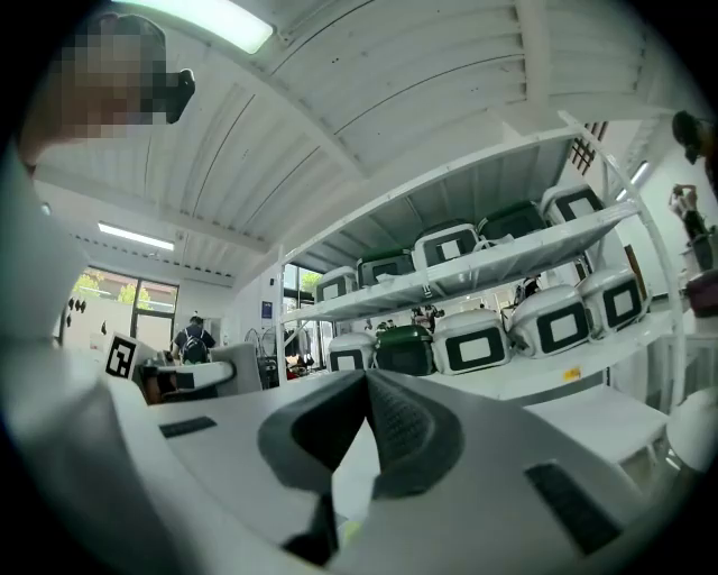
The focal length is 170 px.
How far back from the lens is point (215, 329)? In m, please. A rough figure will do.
Approximately 2.63 m.

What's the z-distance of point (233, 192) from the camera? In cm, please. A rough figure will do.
About 155 cm from the camera.

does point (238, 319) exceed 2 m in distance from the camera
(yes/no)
yes

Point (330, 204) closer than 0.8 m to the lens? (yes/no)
no

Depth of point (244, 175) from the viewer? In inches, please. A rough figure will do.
About 55 in.

